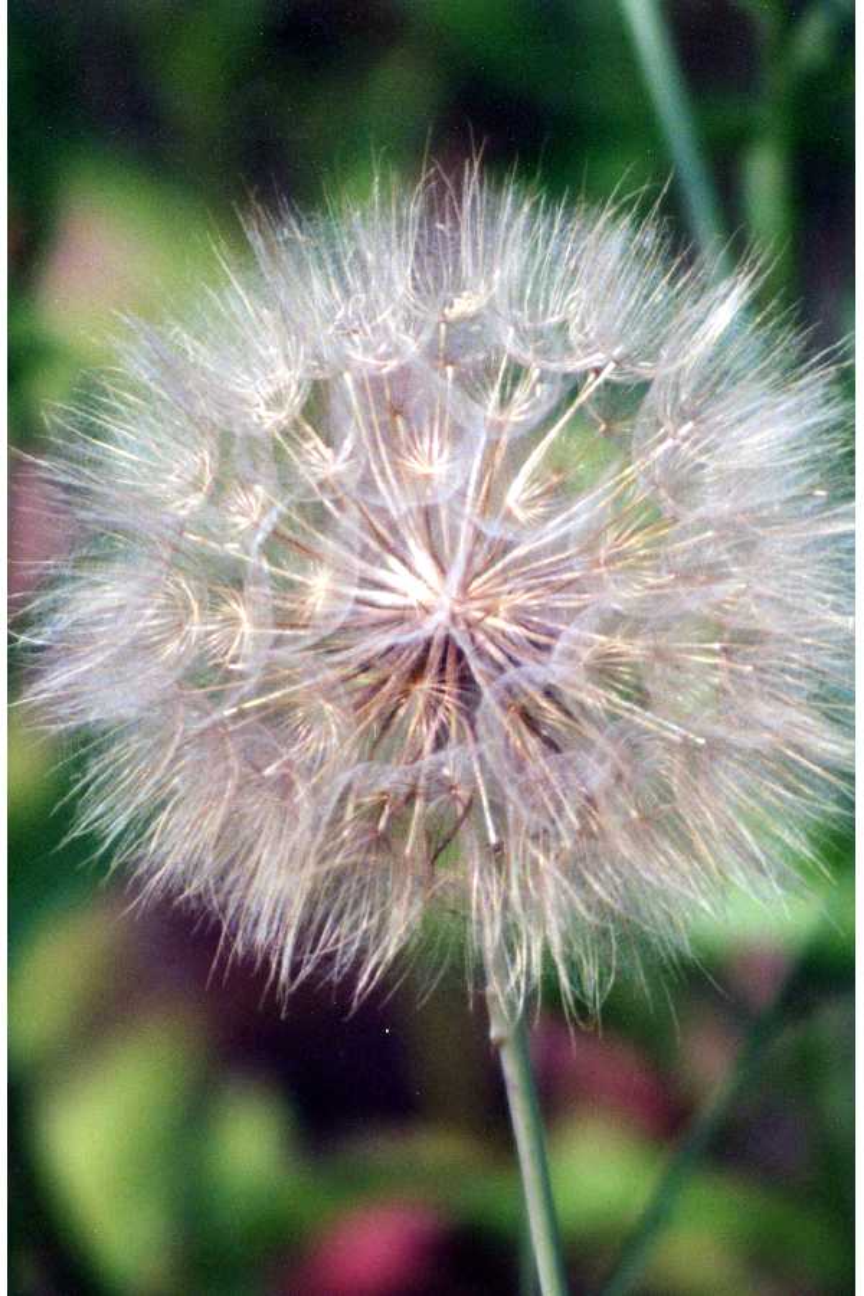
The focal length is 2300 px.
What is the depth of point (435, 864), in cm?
22.6
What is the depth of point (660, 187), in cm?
25.2
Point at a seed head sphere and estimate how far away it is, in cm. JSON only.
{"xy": [460, 592], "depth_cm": 22.8}
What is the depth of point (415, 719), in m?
0.23
